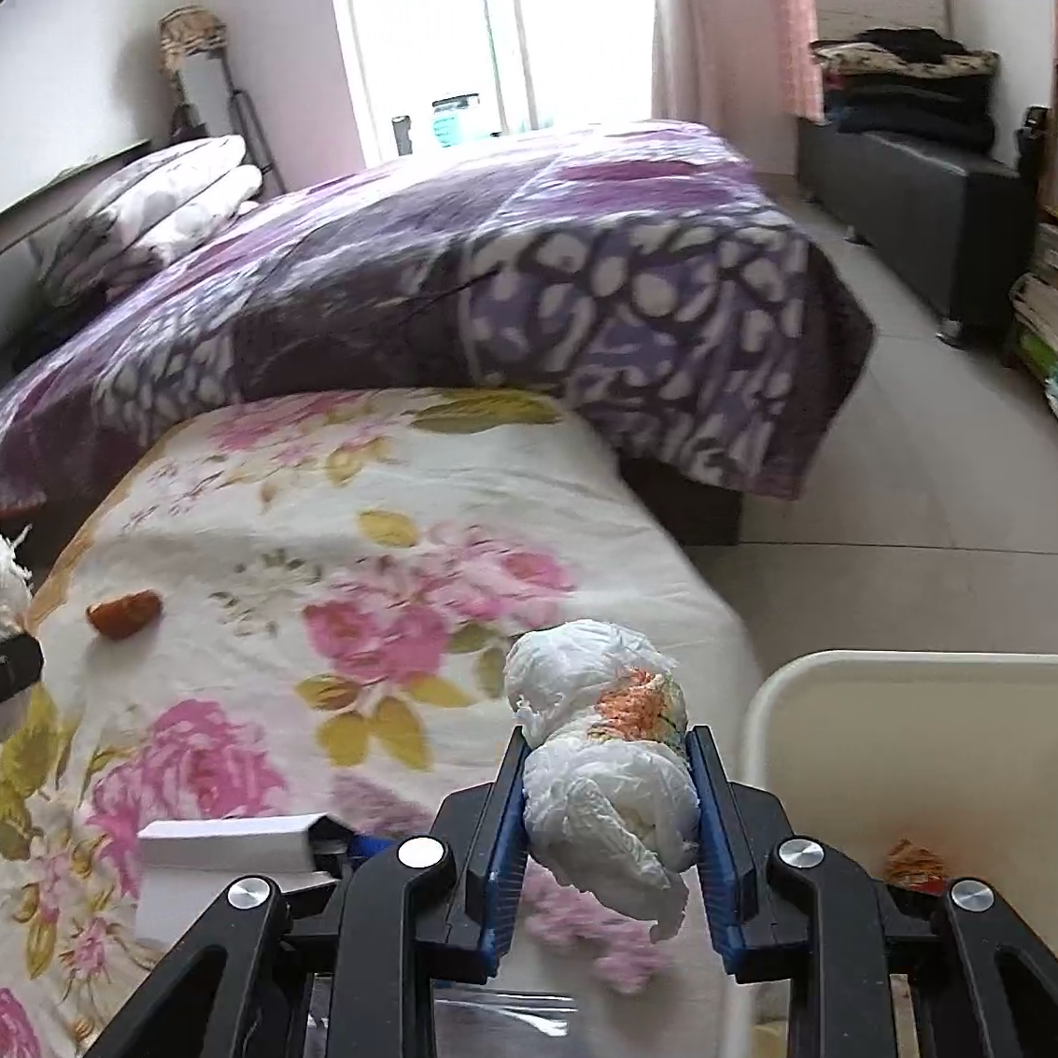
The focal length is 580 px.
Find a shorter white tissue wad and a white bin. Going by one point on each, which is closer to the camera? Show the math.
Shorter white tissue wad: at (612, 801), depth ≈ 9.0 cm
White bin: at (1026, 768), depth ≈ 26.6 cm
Compare the depths: 9.0 < 26.6
Answer: shorter white tissue wad
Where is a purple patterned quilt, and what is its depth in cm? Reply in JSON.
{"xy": [616, 270], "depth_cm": 39.2}
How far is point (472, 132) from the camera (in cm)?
290.5
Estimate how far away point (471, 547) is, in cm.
30.2
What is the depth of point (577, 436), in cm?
40.0
